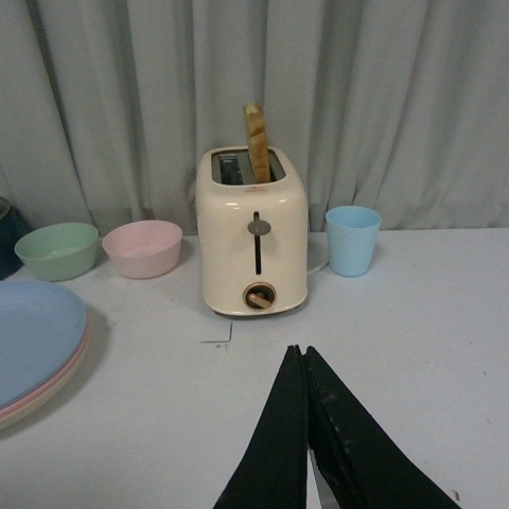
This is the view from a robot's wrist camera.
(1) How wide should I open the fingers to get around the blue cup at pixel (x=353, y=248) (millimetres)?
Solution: 66 mm
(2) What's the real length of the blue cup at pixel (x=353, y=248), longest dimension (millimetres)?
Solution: 104 mm
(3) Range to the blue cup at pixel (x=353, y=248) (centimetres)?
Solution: 58.9 cm
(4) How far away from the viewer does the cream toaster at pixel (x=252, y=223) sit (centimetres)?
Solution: 44.9 cm
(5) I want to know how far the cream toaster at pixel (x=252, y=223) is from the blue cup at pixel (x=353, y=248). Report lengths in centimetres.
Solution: 20.0 cm
